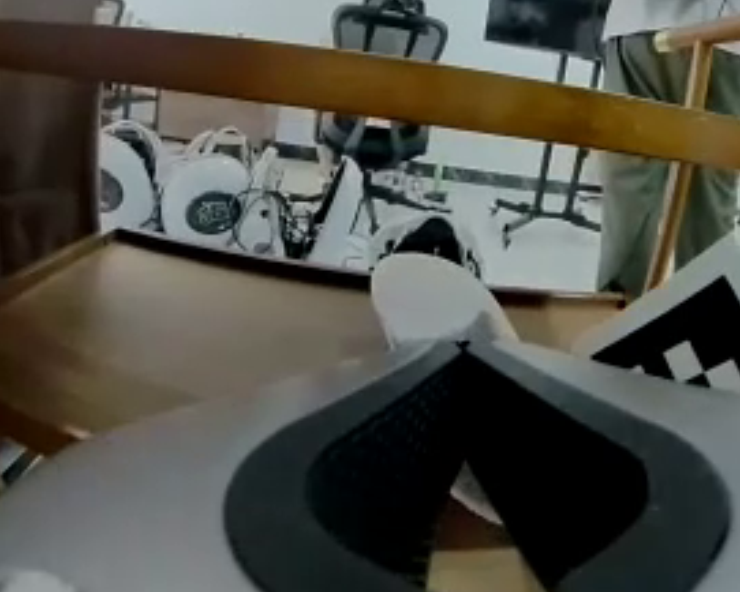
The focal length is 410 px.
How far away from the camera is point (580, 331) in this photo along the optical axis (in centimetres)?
42.8

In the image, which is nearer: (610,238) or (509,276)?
(610,238)

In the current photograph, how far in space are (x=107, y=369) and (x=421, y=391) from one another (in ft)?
1.02

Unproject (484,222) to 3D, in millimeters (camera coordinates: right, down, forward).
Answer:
(659, -409, 2321)

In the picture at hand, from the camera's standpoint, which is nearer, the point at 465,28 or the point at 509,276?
the point at 509,276

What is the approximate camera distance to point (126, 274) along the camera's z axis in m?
0.43

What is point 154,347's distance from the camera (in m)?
0.35

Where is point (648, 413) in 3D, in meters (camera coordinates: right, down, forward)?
(0.050, 0.025, 0.069)

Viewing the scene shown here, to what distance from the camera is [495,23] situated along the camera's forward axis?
164.0 cm

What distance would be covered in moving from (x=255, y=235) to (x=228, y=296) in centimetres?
91.4

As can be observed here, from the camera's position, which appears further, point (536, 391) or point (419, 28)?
point (419, 28)

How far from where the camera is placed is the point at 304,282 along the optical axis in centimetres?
47.7

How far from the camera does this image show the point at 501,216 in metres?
2.40

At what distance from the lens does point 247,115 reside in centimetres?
274.6

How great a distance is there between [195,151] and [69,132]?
118.0 cm

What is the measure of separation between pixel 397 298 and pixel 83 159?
0.39 m

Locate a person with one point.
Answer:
(678, 91)

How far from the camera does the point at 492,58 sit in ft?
8.82
